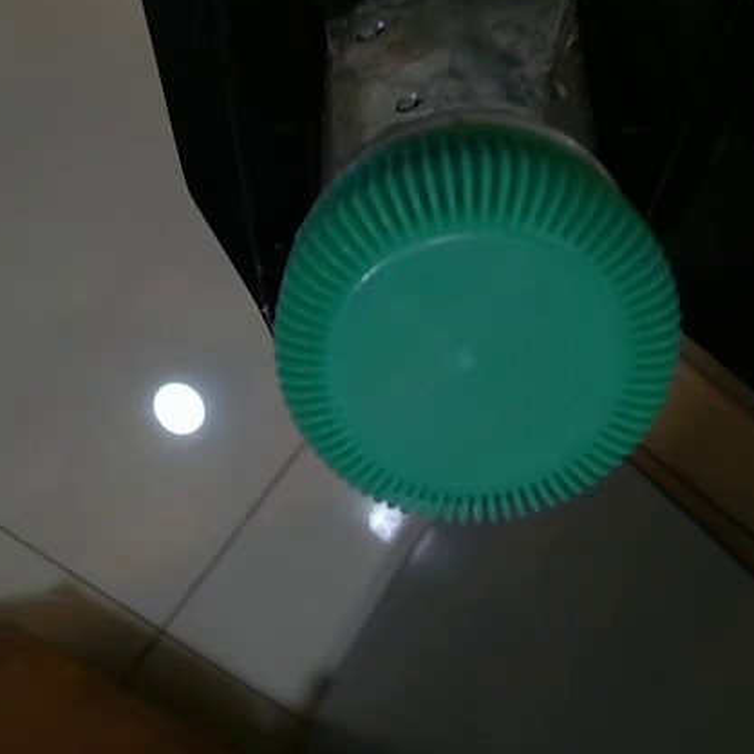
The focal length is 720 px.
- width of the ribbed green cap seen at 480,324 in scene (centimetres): 3
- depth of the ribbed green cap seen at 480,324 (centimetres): 6
